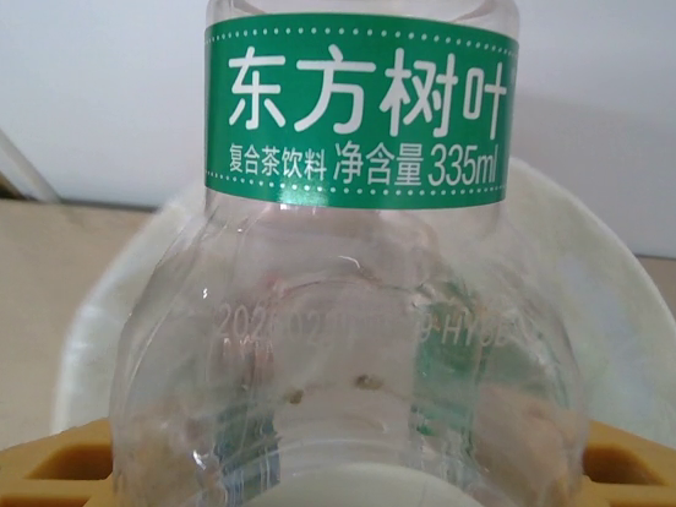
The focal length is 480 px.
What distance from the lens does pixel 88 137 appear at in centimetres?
57.4

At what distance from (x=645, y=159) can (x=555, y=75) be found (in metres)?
0.13

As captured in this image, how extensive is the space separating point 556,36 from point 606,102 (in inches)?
3.12

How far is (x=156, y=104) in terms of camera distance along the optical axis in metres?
0.50

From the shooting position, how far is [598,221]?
0.746 ft

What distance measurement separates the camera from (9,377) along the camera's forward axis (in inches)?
21.03

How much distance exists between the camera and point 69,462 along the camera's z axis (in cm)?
6.7

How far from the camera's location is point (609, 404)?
0.797 ft

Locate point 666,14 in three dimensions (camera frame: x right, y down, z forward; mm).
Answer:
(225, -163, 322)

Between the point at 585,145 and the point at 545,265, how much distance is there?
21.9 centimetres

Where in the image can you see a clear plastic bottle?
(355, 257)

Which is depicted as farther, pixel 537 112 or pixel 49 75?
pixel 49 75

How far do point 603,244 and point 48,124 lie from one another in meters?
0.60

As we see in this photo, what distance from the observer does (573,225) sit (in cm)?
24.2

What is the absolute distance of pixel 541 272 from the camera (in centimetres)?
27.8

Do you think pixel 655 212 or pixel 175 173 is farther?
pixel 175 173

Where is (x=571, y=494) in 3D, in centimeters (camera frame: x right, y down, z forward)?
(2.9, 2.9, 5.9)

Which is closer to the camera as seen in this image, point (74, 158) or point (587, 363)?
point (587, 363)
